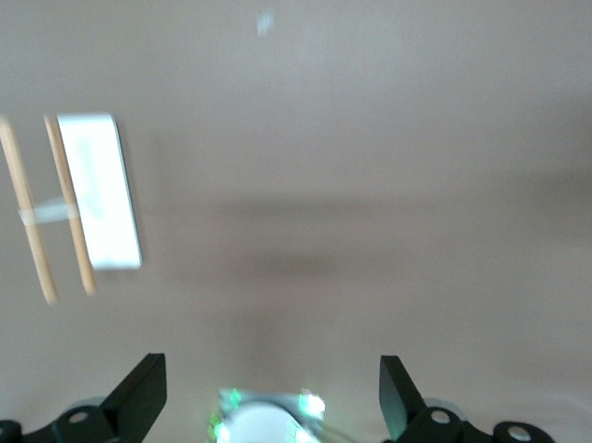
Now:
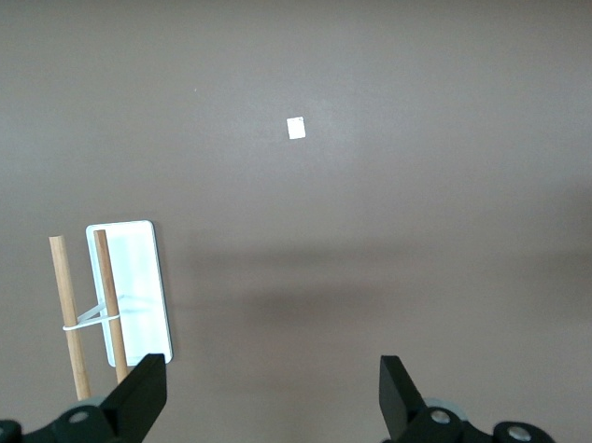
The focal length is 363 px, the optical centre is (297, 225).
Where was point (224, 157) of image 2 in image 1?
[189, 52]
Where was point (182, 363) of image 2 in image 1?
[151, 268]
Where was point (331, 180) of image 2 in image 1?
[301, 84]
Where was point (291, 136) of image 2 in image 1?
[260, 33]
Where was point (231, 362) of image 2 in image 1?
[197, 268]
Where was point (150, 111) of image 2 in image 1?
out of view
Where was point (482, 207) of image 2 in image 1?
[460, 122]
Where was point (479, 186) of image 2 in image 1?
[460, 98]
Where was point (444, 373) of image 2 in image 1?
[406, 291]
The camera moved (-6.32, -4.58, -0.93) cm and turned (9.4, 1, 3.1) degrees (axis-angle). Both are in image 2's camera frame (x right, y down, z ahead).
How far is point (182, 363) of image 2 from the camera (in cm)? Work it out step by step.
In image 1: (151, 268)
Lens distortion: small
Corrected for the turn = (151, 268) rotated by (-9.4, -1, -3.1) degrees = (142, 339)
Disparity in x = 142 − 182 = -40 px
Pixels from centre = 142 − 297 = -155 px
Depth = (focal length × move right − pixels from centre × move ahead) ÷ disparity = (363 × (-6.32) − (-155) × (-0.93)) ÷ (-40) = (-2294.16 − 144.15) ÷ (-40) = -2438.31 ÷ (-40) = 61.0 cm
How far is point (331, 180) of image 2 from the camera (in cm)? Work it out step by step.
In image 1: (301, 84)
Lens distortion: small
Corrected for the turn = (301, 84) rotated by (-9.4, -1, -3.1) degrees = (289, 149)
Disparity in x = 289 − 331 = -42 px
Pixels from centre = 289 − 297 = -8 px
Depth = (focal length × move right − pixels from centre × move ahead) ÷ disparity = (363 × (-6.32) − (-8) × (-0.93)) ÷ (-42) = (-2294.16 − 7.44) ÷ (-42) = -2301.6 ÷ (-42) = 54.8 cm
